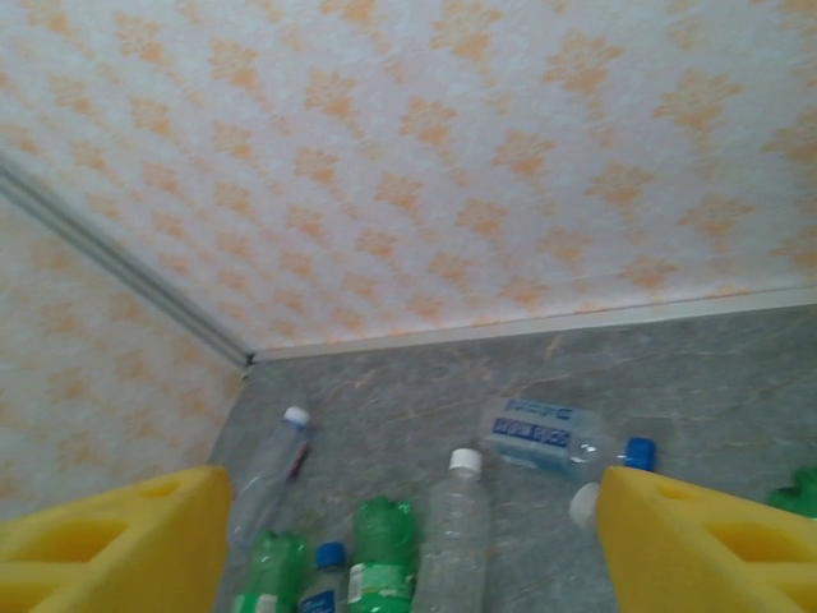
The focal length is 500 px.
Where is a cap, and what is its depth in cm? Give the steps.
Position in the image: (582, 505)
Endpoints: (580, 527), (586, 484)
Size in pixels = sqrt((586 - 580)^2 + (527 - 484)^2) = 43 px
True size: about 3.6 cm
Distance from the camera = focal length * true size / size in pixels = 500 * 3.6 / 43 = 41.9 cm
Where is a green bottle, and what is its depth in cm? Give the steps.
Position in the image: (273, 584)
Endpoints: (250, 569), (301, 583)
Size in pixels = sqrt((301 - 250)^2 + (583 - 569)^2) = 53 px
True size: about 5.9 cm
Distance from the camera = focal length * true size / size in pixels = 500 * 5.9 / 53 = 55.7 cm
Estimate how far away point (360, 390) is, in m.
0.71
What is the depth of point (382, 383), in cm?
69.3
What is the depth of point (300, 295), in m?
0.75
